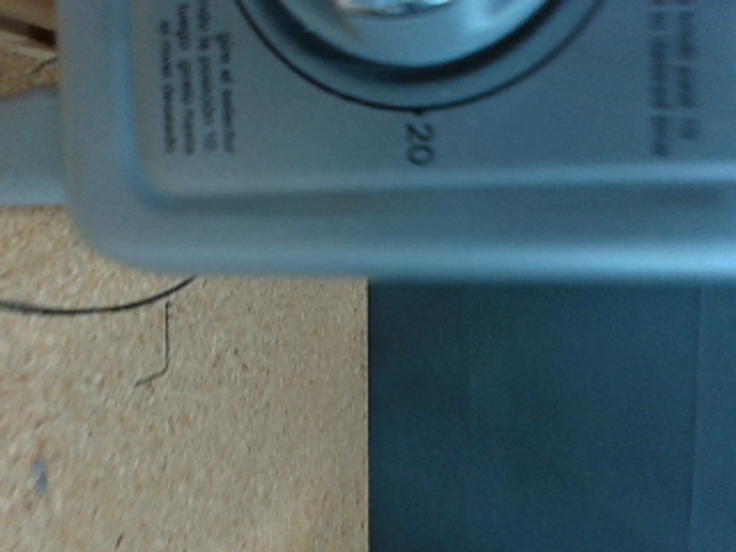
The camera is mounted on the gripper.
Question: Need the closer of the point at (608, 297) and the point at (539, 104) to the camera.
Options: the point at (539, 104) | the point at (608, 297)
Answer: the point at (539, 104)

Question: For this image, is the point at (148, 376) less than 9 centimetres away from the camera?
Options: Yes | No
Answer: No

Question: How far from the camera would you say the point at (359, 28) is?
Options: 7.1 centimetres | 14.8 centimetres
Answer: 7.1 centimetres

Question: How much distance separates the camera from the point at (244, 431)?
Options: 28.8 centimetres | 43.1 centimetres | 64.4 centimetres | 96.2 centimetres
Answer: 28.8 centimetres

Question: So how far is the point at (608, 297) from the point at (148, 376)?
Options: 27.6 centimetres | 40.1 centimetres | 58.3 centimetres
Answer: 27.6 centimetres

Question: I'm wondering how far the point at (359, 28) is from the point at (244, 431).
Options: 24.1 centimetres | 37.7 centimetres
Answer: 24.1 centimetres

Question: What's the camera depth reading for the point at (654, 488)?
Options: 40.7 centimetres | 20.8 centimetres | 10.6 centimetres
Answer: 40.7 centimetres

